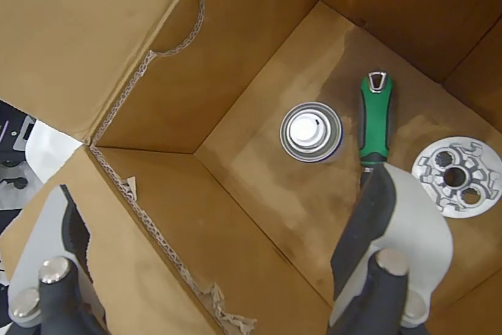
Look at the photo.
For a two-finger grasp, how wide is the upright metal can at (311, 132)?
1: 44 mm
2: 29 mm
1

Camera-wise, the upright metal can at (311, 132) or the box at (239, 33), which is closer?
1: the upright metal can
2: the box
1

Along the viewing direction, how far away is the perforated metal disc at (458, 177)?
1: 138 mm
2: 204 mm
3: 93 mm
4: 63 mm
2

